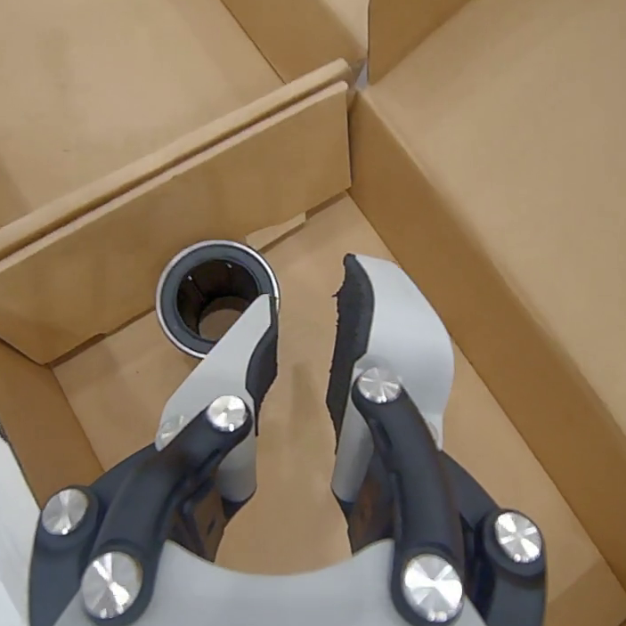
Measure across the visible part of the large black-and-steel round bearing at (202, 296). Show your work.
Physical size ≈ 4.9 cm
Edge pixels: (161, 325), (262, 257)
Size in the image = √((262 - 161)² + (325 - 257)²) = 122 px
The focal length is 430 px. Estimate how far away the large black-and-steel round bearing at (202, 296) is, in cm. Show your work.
Distance = focal length · physical size / size in the image = 430 · 4.9 / 122 = 17.3 cm
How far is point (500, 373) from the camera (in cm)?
21.4
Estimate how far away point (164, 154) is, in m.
0.190
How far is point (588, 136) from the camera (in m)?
0.160
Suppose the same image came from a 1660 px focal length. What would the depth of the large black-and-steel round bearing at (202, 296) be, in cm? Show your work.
Distance = focal length · physical size / size in the image = 1660 · 4.9 / 122 = 66.7 cm
